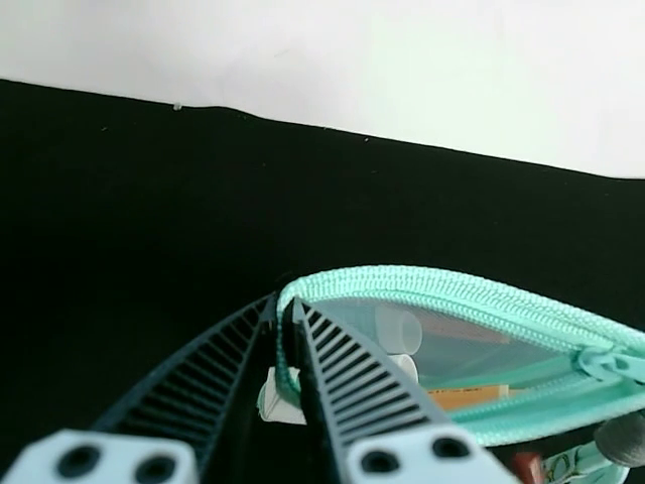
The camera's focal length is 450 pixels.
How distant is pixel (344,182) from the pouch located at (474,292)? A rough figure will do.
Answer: ~131 millimeters.
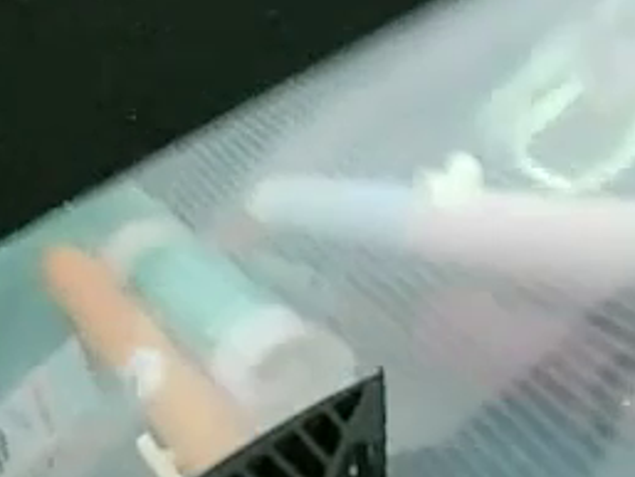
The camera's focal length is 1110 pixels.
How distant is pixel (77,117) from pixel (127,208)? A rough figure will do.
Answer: ~55 millimeters.
